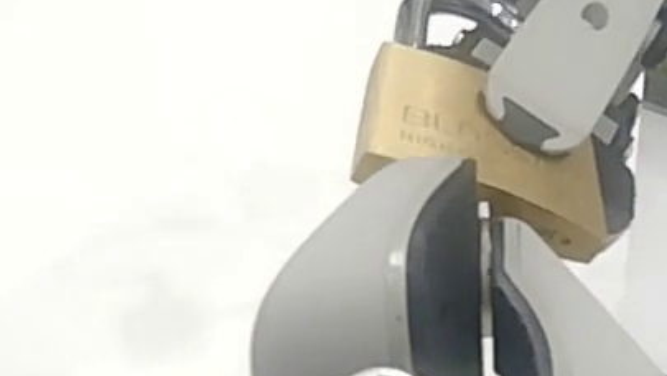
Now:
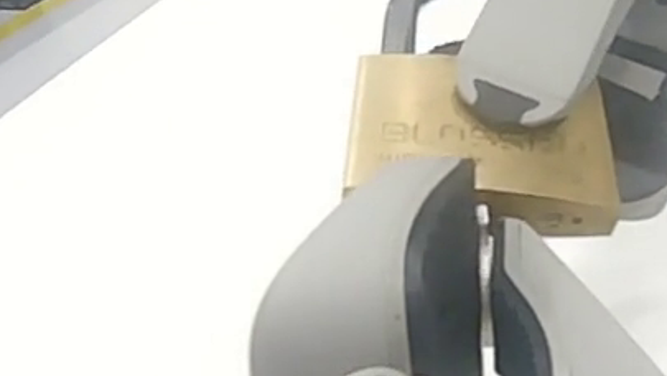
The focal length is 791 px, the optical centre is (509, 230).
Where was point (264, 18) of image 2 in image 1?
out of view
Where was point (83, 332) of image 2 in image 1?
out of view
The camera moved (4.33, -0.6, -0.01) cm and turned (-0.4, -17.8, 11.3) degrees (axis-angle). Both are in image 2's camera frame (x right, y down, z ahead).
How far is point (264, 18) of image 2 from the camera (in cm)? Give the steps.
Match in image 1: out of view, so can't triangulate
Depth ≈ 68.2 cm
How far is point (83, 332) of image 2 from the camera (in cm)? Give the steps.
Match in image 1: out of view, so can't triangulate
Depth ≈ 40.8 cm
